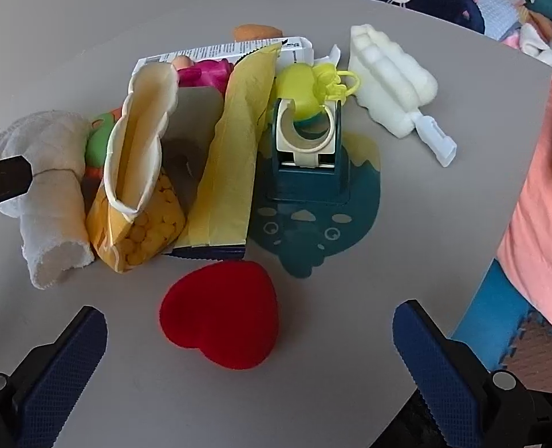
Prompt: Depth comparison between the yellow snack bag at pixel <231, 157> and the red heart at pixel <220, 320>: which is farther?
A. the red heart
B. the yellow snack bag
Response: B

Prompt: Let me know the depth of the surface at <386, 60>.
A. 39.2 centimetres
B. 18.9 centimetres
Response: B

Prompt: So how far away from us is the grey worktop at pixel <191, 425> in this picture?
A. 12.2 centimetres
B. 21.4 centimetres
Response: A

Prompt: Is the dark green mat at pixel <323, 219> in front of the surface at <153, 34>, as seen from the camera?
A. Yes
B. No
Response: A

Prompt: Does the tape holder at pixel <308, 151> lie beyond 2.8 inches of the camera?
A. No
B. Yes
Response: B

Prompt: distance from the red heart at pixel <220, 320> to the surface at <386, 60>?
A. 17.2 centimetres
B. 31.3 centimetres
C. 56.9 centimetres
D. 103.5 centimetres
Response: A

